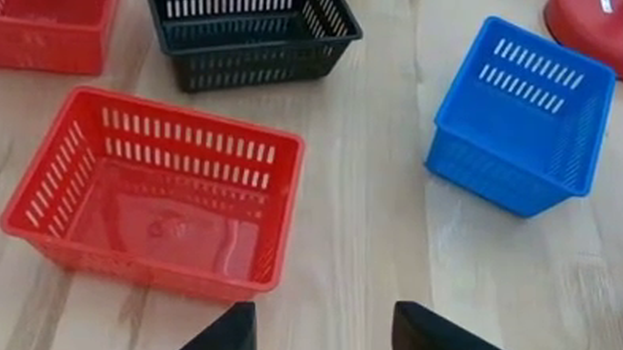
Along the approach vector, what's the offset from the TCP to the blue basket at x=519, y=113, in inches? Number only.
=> 14.4
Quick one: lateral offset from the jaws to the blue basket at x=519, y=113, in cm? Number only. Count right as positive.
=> 20.5
